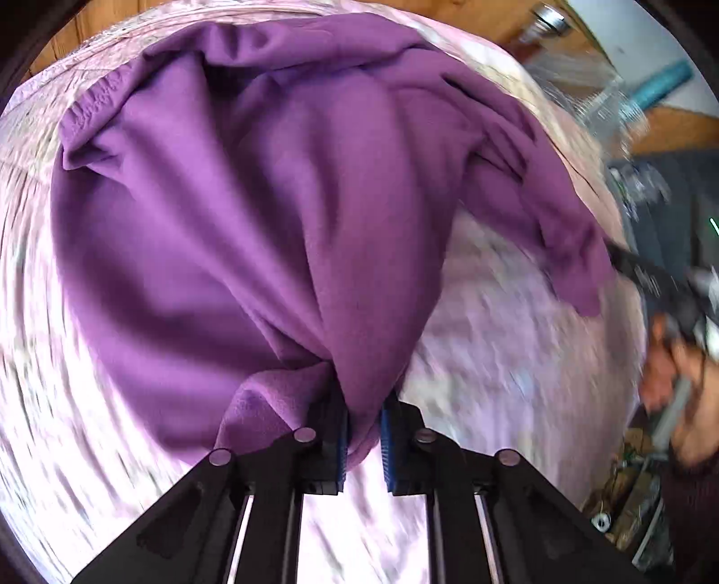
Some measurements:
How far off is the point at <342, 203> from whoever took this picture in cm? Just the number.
11.7
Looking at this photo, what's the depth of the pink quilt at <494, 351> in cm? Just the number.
17.0
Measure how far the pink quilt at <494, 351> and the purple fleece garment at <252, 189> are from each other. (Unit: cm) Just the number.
17.4
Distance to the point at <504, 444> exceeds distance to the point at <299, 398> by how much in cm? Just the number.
6.5
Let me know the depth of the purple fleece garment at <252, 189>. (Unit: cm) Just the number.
11.2
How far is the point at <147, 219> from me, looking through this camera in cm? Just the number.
9.9
